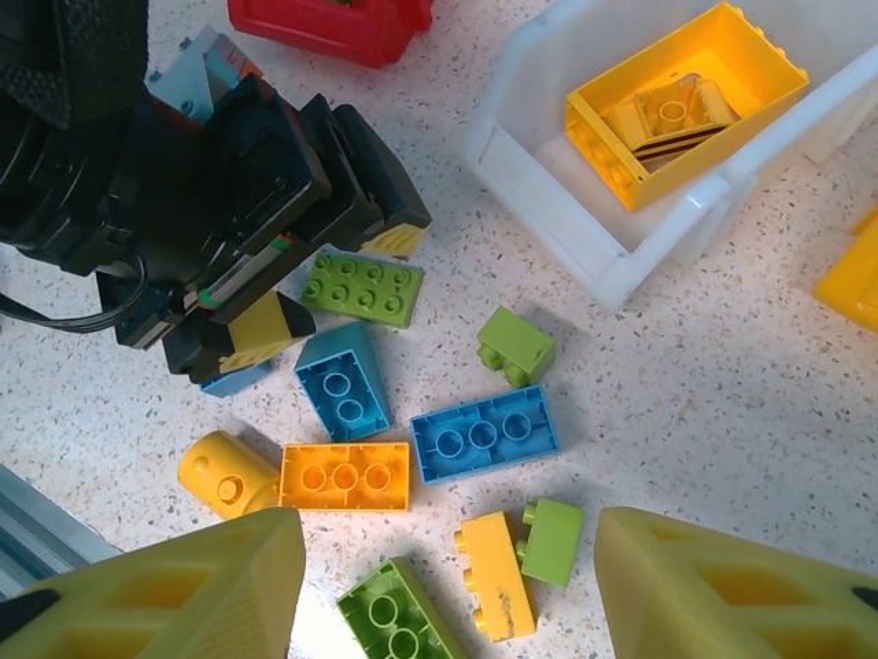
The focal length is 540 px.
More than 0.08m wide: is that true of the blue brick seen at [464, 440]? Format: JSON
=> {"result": false}
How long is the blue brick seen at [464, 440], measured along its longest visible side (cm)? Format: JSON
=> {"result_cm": 6.4}
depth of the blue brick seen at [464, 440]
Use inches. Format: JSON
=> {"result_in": 9.9}
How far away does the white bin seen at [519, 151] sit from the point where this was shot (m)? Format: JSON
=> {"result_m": 0.264}
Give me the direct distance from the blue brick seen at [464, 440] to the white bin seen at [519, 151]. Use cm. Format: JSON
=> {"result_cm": 14.2}
